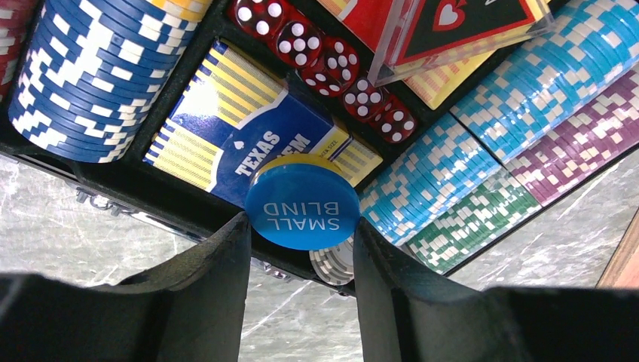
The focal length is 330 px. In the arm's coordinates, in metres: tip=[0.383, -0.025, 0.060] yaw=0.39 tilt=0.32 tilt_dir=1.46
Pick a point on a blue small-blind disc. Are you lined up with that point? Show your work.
Blue small-blind disc: pixel (301, 202)
Where the gripper would land: (305, 221)
Gap right in the image: about -0.002 m
Gap up in the image: about 0.016 m
Image right, in the arm's axes = (cos(yaw), sin(yaw)) = (cos(0.39), sin(0.39)) = (0.925, 0.380)
Image up, in the arm's axes = (-sin(yaw), cos(yaw)) = (-0.380, 0.925)
Move = gap right * image right + gap up * image up = -0.002 * (0.925, 0.380) + 0.016 * (-0.380, 0.925) = (-0.008, 0.014) m
New position = tip + move = (0.383, -0.025) + (-0.008, 0.014) = (0.375, -0.011) m
Distance to move = sqrt((-0.008)^2 + 0.014^2) = 0.016 m
Lined up (within 0.02 m)? 0.016 < 0.02, so yes
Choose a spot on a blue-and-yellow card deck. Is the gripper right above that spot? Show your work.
Blue-and-yellow card deck: pixel (241, 128)
Where the gripper would land: (305, 221)
Gap right in the image: about -0.024 m
Gap up in the image: about 0.038 m
Image right, in the arm's axes = (cos(yaw), sin(yaw)) = (cos(0.39), sin(0.39)) = (0.925, 0.380)
Image up, in the arm's axes = (-sin(yaw), cos(yaw)) = (-0.380, 0.925)
Move = gap right * image right + gap up * image up = -0.024 * (0.925, 0.380) + 0.038 * (-0.380, 0.925) = (-0.037, 0.026) m
New position = tip + move = (0.383, -0.025) + (-0.037, 0.026) = (0.346, 0.001) m
Distance to move = sqrt((-0.037)^2 + 0.026^2) = 0.045 m
Lined up (within 0.02 m)? 0.045 >= 0.02, so no
